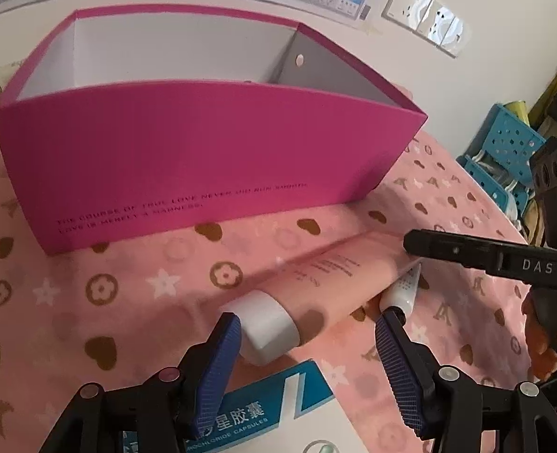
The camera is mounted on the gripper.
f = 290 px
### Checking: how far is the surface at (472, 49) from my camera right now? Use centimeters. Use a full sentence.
From the viewpoint of this photo, the surface at (472, 49) is 46.3 cm away.

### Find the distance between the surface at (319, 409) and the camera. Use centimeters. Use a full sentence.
The distance between the lens and the surface at (319, 409) is 11.7 cm.

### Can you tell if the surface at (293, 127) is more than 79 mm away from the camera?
yes

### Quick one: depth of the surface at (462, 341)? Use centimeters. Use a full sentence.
From the viewpoint of this photo, the surface at (462, 341) is 18.6 cm away.

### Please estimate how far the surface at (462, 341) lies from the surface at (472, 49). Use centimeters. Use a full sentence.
The estimated distance from the surface at (472, 49) to the surface at (462, 341) is 65.0 cm.

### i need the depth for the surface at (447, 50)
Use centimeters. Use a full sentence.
The surface at (447, 50) sits 45.1 cm from the camera.

